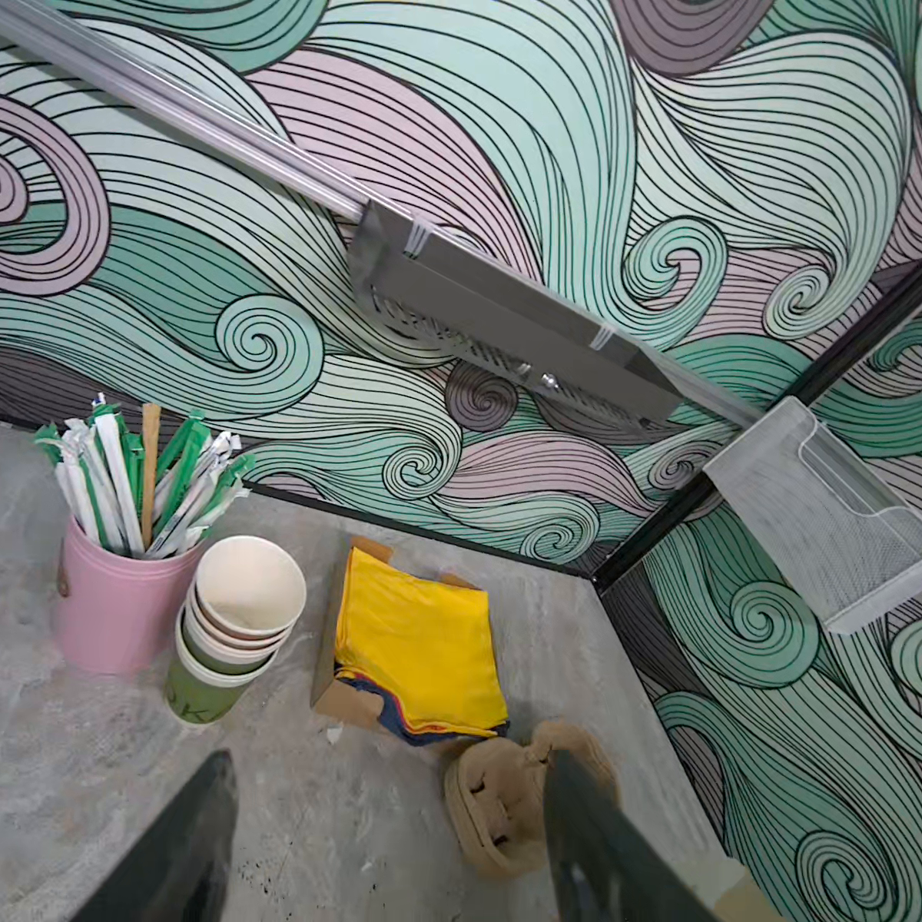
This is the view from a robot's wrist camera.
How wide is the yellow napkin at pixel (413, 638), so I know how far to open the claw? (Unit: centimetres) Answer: around 20.8cm
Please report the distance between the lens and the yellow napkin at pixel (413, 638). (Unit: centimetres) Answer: around 62.4cm
